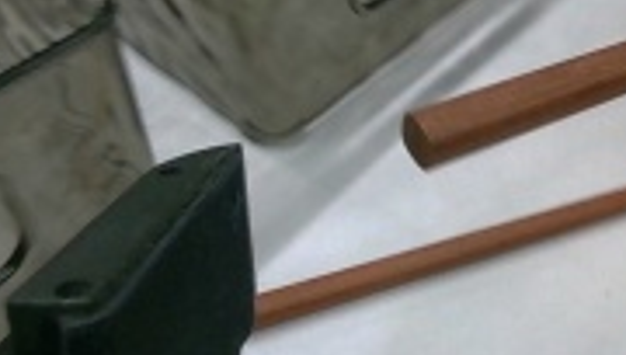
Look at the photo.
Of the pair the point at (53, 147) and the point at (547, 346), the one farther out is the point at (547, 346).
From the viewpoint of this photo, the point at (259, 88) is 8.3 in away.
The z-distance from the camera to the point at (81, 210) is 7.0 in.
From where the picture was taken, the point at (78, 1) is about 6.5 in away.
Of the point at (71, 140) and the point at (279, 22), the one with the larger depth is the point at (279, 22).
